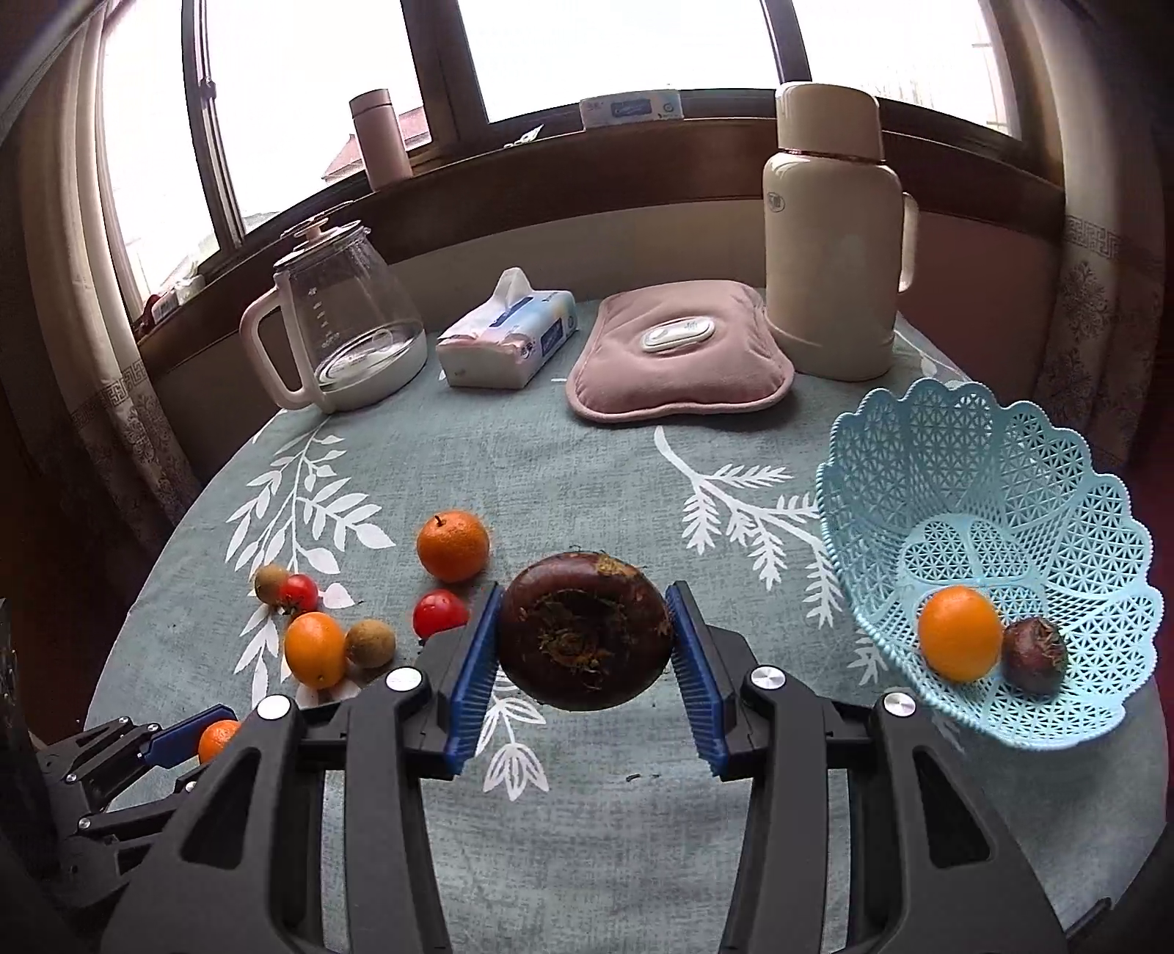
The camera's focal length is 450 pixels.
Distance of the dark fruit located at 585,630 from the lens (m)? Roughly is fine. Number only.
0.10
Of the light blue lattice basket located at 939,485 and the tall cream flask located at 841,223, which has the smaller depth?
light blue lattice basket
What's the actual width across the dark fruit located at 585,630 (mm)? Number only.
40
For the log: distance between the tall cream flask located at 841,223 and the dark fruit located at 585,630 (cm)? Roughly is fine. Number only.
33
